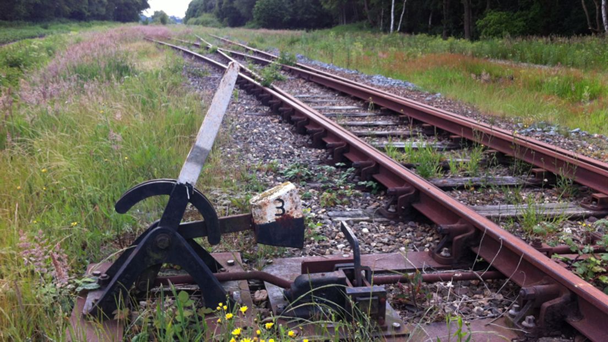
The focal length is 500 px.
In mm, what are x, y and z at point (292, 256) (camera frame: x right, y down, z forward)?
(-64, 482, 2824)

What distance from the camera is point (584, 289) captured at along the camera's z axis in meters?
1.99

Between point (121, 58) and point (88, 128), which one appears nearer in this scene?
point (88, 128)

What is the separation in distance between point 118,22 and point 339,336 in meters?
82.2

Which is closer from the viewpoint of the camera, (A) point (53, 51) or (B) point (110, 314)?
(B) point (110, 314)

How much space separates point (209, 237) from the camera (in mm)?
2162

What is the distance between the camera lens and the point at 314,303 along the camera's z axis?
6.52 feet

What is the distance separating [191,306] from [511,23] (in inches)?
1256

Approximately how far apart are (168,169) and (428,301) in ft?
7.61

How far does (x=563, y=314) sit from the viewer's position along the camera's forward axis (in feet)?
6.71

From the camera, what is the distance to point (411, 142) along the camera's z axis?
15.7ft

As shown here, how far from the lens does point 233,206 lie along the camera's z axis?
11.2 feet

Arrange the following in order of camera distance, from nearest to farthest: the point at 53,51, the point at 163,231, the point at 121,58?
the point at 163,231 → the point at 121,58 → the point at 53,51

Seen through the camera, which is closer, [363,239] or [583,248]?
[583,248]

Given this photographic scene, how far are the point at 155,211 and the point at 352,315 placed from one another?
1751 mm

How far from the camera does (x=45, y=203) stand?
10.8ft

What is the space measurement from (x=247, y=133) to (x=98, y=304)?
12.8 ft

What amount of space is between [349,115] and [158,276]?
15.9 feet

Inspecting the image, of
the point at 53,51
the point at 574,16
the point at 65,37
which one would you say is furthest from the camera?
the point at 574,16

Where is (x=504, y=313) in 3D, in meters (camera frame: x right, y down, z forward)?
(0.88, 0.63, 2.19)

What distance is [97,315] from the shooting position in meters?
2.02

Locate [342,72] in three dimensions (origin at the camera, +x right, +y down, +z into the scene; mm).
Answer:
(956, -2421, 12273)

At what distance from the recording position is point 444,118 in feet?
18.9
